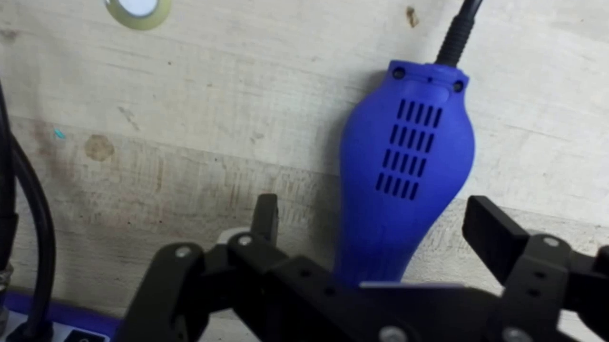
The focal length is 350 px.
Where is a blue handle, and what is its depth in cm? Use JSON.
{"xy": [407, 143], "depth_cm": 13.6}
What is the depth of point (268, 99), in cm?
16.2
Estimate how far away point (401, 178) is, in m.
0.139
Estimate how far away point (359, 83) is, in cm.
16.4
